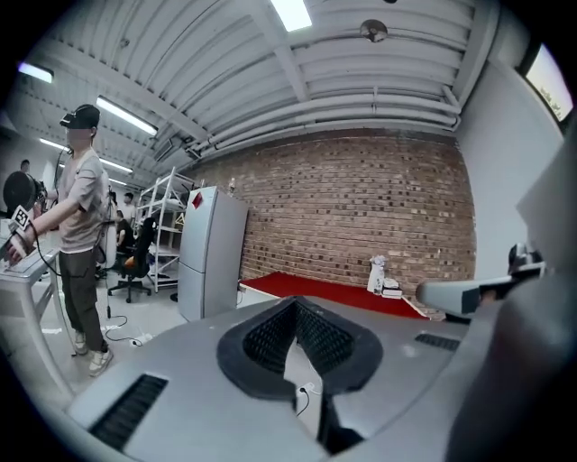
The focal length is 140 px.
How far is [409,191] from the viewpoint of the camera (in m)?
1.068

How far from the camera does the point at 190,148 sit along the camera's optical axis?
199.7 cm

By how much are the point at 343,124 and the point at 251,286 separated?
6.227ft

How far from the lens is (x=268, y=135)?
5.356 feet

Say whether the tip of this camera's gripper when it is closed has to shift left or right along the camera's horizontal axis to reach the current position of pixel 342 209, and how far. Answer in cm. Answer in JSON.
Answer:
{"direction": "right", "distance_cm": 50.9}

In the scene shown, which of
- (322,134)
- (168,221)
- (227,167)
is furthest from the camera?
(168,221)

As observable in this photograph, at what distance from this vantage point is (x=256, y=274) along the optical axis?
5.163 feet

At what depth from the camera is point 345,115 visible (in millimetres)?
1150

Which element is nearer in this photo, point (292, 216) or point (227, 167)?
point (292, 216)

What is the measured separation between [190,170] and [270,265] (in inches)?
118.59

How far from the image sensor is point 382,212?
3.790 feet

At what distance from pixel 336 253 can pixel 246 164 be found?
176.0 centimetres

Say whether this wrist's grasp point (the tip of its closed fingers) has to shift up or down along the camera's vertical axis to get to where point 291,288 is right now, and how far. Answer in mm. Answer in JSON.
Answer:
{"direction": "down", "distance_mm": 384}

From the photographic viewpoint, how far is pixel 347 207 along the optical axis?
1.291m

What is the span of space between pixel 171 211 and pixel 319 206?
3.222 metres

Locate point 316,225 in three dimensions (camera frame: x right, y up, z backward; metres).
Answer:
(0.272, 0.053, -1.383)

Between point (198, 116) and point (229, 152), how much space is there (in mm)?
833

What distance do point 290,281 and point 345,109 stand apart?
1.846 meters

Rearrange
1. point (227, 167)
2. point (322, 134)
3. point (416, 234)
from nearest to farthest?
1. point (416, 234)
2. point (322, 134)
3. point (227, 167)

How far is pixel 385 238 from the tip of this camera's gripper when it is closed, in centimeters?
133.5

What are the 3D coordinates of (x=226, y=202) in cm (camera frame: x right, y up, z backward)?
(-67.2, 29.3, -135.4)

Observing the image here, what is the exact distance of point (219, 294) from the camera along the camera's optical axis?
132.1 centimetres

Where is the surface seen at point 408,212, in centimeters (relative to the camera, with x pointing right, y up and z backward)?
(112.8, 16.9, -105.8)

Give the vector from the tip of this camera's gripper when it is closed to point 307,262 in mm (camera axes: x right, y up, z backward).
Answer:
(171, -273, -1258)

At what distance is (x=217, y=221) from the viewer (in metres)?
1.269

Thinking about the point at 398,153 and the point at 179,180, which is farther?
the point at 179,180

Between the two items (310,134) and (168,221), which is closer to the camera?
(310,134)
